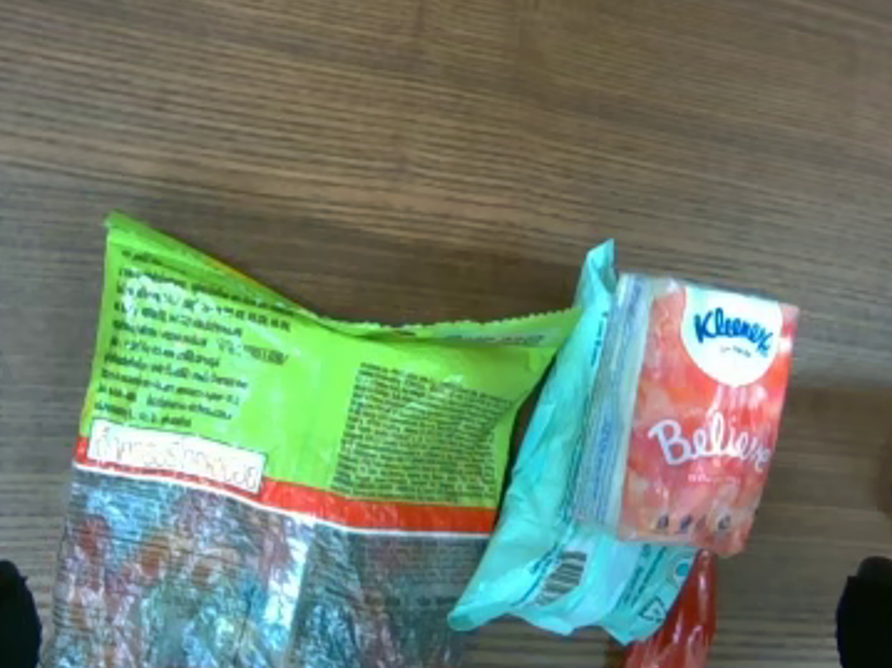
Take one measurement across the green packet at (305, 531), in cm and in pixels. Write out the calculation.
True size ≈ 12.1 cm
Edge pixels: (70, 489), (476, 562)
Size in pixels = √((476 - 70)² + (562 - 489)²) = 413 px
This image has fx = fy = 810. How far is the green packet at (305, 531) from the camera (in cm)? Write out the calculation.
Distance = focal length · true size / size in pixels = 810 · 12.1 / 413 = 23.7 cm
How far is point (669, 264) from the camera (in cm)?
29.2
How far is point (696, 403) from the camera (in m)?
0.217
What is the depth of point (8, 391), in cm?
23.6
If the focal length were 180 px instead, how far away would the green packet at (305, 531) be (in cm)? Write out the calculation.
Distance = focal length · true size / size in pixels = 180 · 12.1 / 413 = 5.3 cm
